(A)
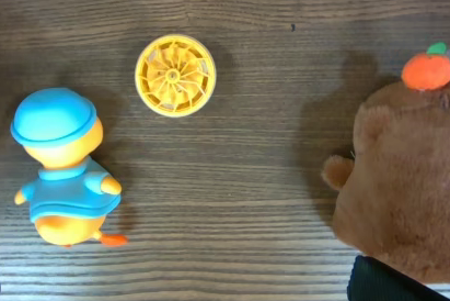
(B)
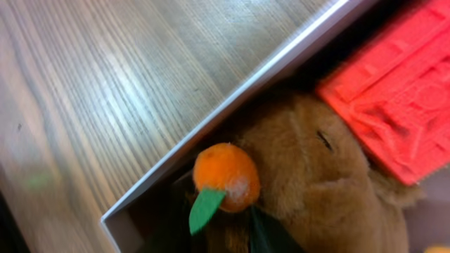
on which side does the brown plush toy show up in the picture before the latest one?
right
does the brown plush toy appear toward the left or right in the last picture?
right
